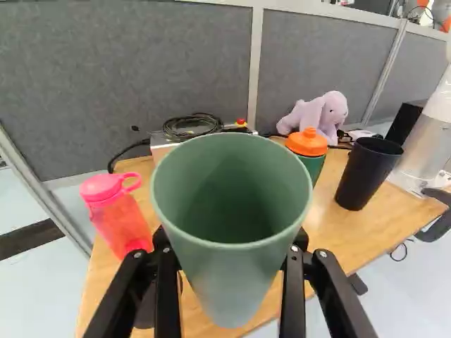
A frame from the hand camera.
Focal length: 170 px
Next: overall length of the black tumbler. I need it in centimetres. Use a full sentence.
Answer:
In real life, the black tumbler is about 18.7 cm long.
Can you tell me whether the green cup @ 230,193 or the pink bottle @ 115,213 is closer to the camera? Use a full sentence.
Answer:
Between the green cup @ 230,193 and the pink bottle @ 115,213, the lens is nearest to the green cup.
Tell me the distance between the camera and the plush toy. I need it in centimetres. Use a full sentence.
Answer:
As far as I can tell, the plush toy is 64.5 cm from the camera.
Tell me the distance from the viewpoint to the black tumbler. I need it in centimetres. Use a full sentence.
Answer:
The z-distance from the camera to the black tumbler is 34.3 cm.
